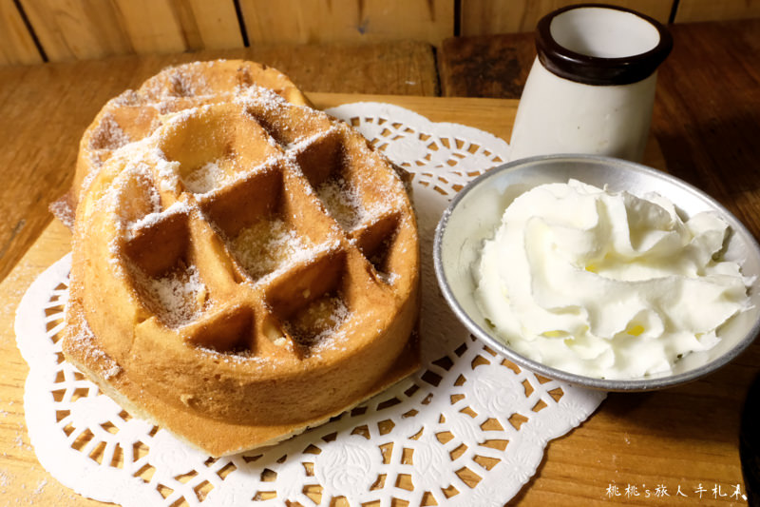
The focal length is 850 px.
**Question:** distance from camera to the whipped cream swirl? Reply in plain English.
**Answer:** The depth of the whipped cream swirl is 22.9 cm.

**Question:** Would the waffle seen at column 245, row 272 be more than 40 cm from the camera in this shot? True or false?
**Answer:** false

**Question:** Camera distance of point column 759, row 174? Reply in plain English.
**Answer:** From where the picture was taken, point column 759, row 174 is about 32.6 cm away.

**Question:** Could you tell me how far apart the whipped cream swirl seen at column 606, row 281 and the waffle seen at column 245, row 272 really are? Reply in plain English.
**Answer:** The segment joining the whipped cream swirl seen at column 606, row 281 and the waffle seen at column 245, row 272 has a length of 9.9 cm.

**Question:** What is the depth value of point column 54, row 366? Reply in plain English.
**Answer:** In camera coordinates, point column 54, row 366 has a depth of 26.3 cm.

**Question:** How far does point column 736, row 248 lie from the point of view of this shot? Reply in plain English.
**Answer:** Point column 736, row 248 lies at roughly 24.9 cm from the camera.

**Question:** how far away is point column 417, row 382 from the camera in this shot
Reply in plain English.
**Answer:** Relative to the camera, point column 417, row 382 sits at a depth of 25.5 cm.

